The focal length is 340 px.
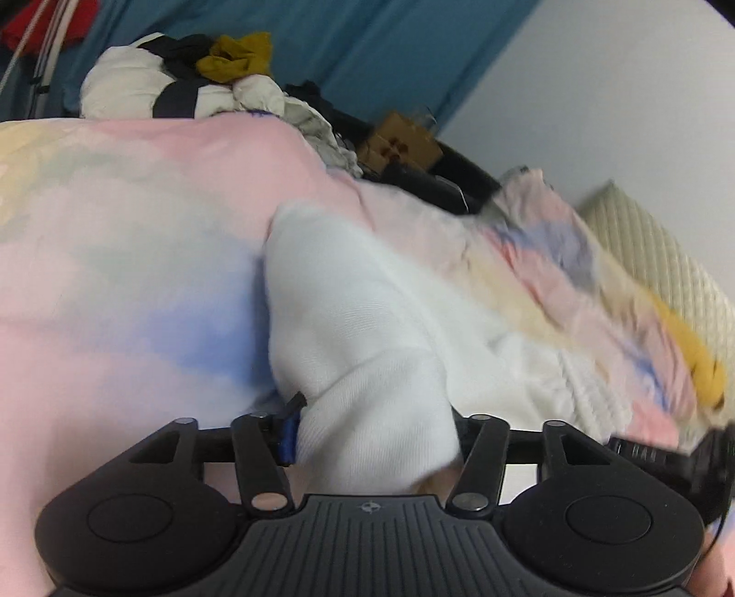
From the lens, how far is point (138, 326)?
19.9 cm

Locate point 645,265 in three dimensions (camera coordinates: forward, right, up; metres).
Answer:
(1.021, 1.070, 0.213)

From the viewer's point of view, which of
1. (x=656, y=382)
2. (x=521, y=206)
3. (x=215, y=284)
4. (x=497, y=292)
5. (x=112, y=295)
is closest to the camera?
(x=112, y=295)

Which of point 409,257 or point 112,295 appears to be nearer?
point 112,295

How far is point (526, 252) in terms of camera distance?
2.743ft

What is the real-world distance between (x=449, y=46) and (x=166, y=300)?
1.916m

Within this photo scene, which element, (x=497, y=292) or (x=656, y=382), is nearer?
(x=497, y=292)

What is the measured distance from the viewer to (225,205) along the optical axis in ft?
1.075

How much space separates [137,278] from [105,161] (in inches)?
7.39

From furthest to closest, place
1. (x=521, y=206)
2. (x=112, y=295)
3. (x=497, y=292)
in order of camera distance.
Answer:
(x=521, y=206) > (x=497, y=292) > (x=112, y=295)

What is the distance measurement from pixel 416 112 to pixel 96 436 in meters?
1.948

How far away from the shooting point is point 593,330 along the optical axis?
682 millimetres

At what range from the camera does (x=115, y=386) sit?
16.2 centimetres

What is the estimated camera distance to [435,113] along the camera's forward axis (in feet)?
5.576

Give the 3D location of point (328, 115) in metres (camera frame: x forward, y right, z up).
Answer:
(1.260, -0.182, 0.855)

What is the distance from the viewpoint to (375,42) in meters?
1.219

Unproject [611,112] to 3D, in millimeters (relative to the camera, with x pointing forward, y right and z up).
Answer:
(1118, 1143, 992)

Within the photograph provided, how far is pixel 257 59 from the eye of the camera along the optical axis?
823mm

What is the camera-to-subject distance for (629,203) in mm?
1076

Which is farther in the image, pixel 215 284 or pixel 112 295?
pixel 215 284

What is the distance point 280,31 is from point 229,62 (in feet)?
1.497

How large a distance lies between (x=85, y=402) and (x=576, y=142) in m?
1.846

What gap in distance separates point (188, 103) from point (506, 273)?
953mm
